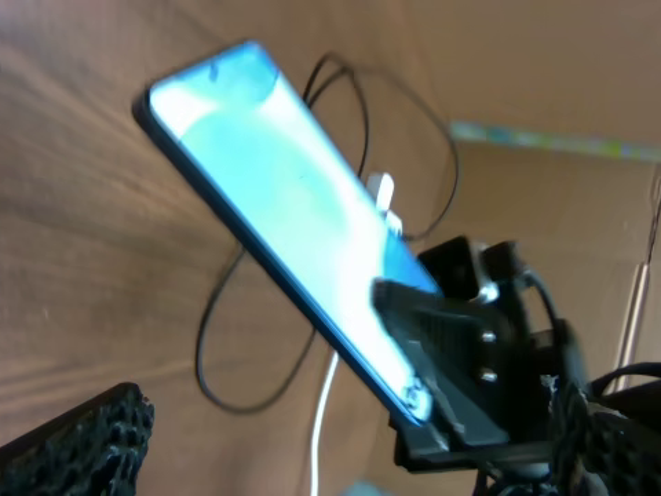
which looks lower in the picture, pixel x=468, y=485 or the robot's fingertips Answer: pixel x=468, y=485
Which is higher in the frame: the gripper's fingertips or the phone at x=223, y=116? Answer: the phone at x=223, y=116
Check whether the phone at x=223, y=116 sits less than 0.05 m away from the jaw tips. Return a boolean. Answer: false
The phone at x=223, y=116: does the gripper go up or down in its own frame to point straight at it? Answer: up
